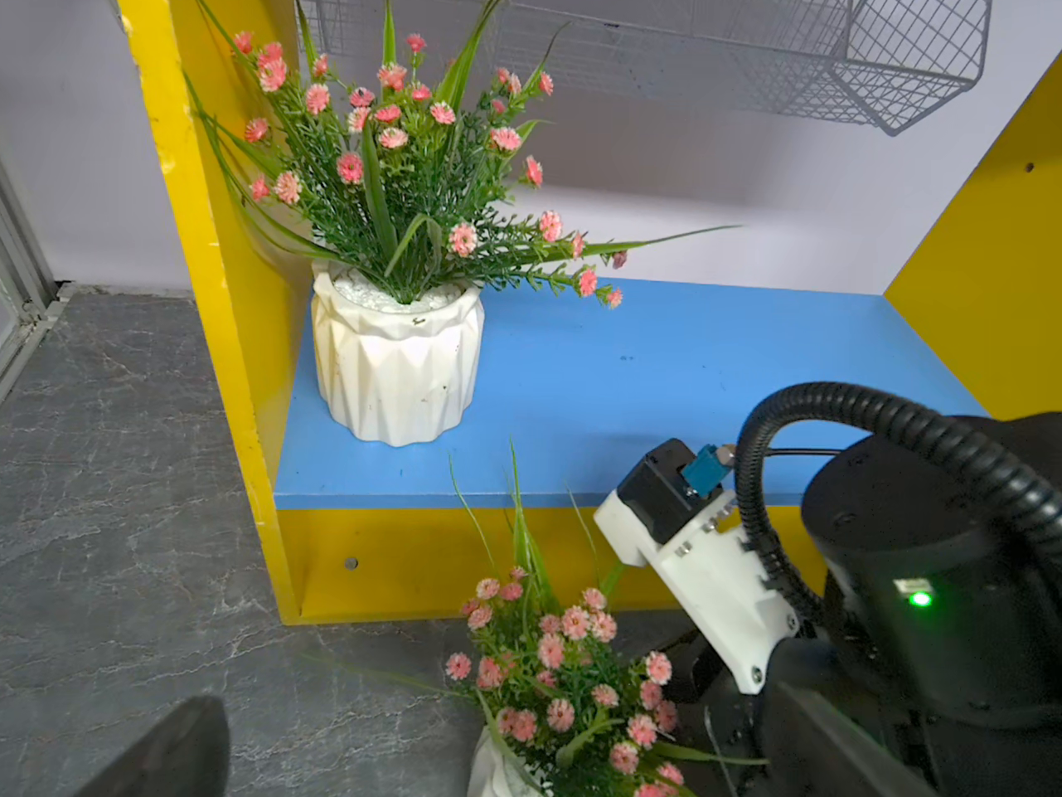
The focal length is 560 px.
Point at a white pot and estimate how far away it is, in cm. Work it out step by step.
Location: (394, 354)
Opposite edges: (315, 352), (475, 372)
Apparent size = √((475 - 315)² + (372 - 352)²) = 161 px
Actual size ≈ 8.4 cm
Distance from the camera = focal length · actual size / apparent size = 560 · 8.4 / 161 = 29.2 cm
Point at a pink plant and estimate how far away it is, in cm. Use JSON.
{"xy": [460, 237], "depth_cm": 19.5}
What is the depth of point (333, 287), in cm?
26.4
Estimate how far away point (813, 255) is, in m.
0.686
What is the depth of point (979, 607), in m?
0.133
